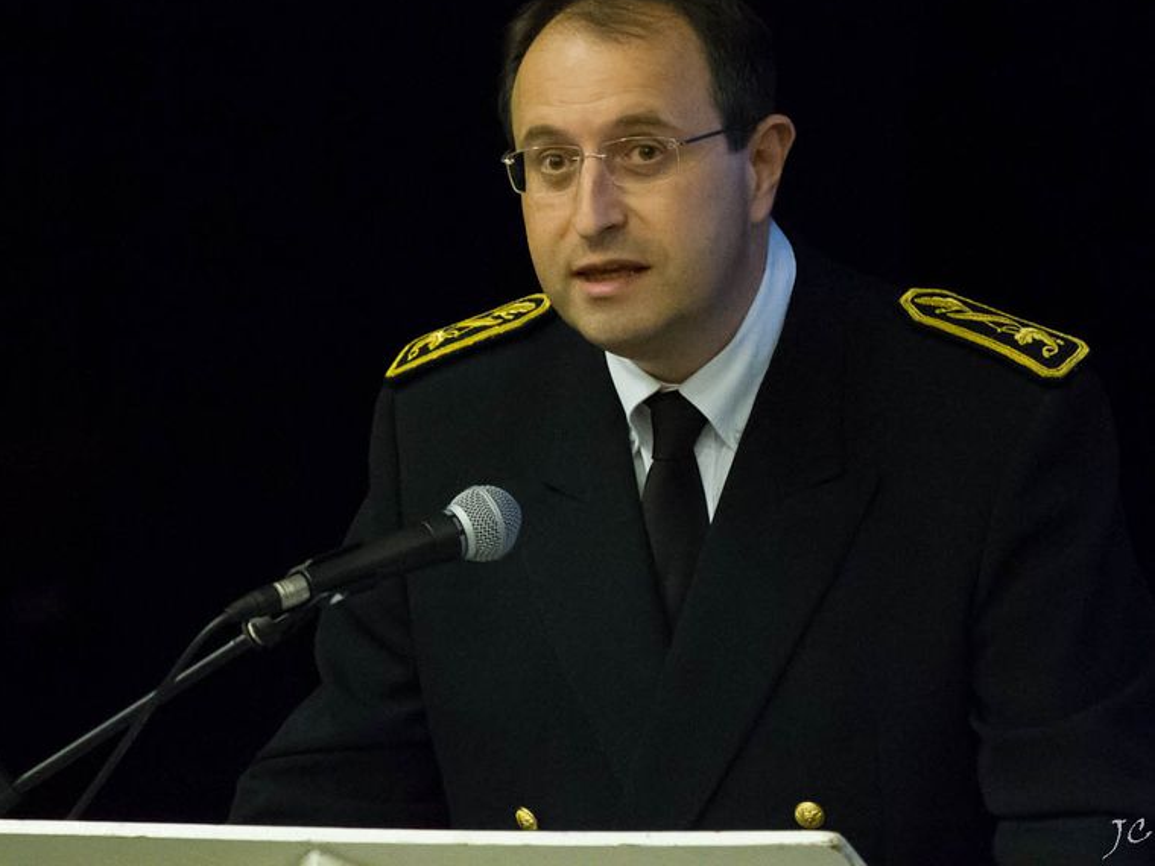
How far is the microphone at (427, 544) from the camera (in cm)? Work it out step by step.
Opposite edges: (224, 609), (519, 536)
True span across the line of sight ≈ 19.6 cm
Apparent span = √((519 − 224)² + (609 − 536)²) = 304 px
Focal length ≈ 11000 px
Depth = focal length × true span ÷ apparent span = 11000 × 19.6 ÷ 304 = 709.2 cm
